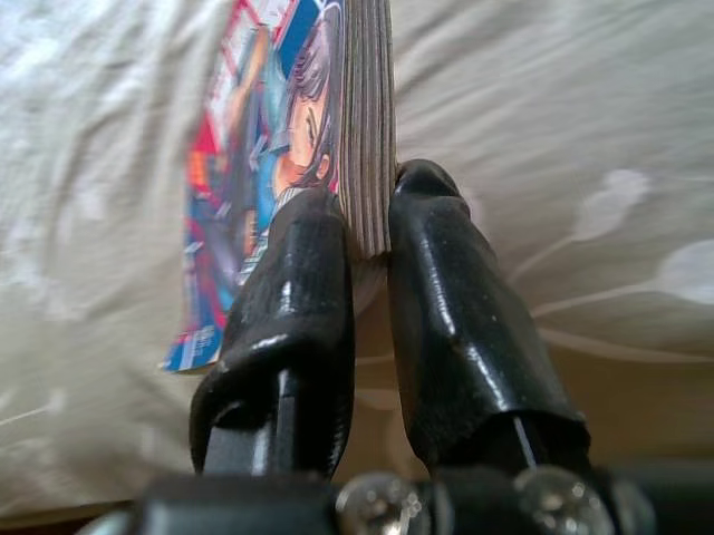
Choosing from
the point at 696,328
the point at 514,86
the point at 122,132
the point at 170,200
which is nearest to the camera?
the point at 696,328

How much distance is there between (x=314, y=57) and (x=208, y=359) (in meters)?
0.14

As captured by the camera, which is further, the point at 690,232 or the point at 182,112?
the point at 182,112

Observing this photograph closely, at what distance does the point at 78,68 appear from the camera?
1.393 ft

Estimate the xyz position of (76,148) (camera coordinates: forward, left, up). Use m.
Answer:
(0.395, 0.246, 0.101)

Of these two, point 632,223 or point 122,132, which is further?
point 122,132

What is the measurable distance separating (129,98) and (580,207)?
348 mm

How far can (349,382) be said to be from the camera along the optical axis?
0.07 metres

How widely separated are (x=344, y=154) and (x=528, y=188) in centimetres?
11.3

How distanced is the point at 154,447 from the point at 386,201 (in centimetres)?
27.1

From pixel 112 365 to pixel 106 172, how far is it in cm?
15.6

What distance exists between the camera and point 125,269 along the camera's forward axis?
1.050 feet

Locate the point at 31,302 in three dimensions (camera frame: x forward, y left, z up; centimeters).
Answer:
(38.7, 28.0, -3.5)

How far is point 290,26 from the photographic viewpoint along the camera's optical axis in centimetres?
15.8

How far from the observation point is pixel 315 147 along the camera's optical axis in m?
0.12

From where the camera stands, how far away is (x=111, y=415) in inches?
11.97

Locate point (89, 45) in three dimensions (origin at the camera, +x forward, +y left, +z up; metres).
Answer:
(0.422, 0.250, 0.207)

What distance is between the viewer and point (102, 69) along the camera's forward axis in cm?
39.7

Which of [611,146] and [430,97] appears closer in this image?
[611,146]

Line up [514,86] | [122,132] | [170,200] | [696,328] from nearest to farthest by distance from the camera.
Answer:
[696,328], [514,86], [170,200], [122,132]

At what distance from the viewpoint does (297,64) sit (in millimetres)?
147

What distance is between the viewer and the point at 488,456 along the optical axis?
7.0 cm

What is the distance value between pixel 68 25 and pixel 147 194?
0.908ft
